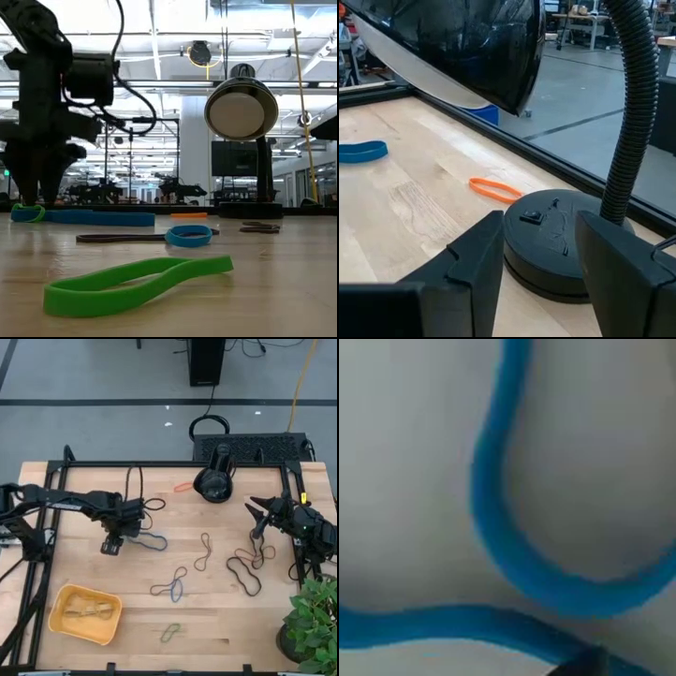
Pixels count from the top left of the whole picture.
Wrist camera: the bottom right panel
What distance is the surface at (x=386, y=584) from the camera at, in metres? No need to be exact.
0.14 metres
What distance is the surface at (x=358, y=434) from the camera at, in metres? No need to be exact.
0.14 metres
Depth reading at the surface at (x=434, y=375), in metres? No need to be exact.
0.13 metres
Let me know the depth of the surface at (x=348, y=508). Measure in metres. No need to be exact.
0.14 metres
From where this photo was taken, how far away is the surface at (x=605, y=620), in metres? No need to be exact.
0.13 metres
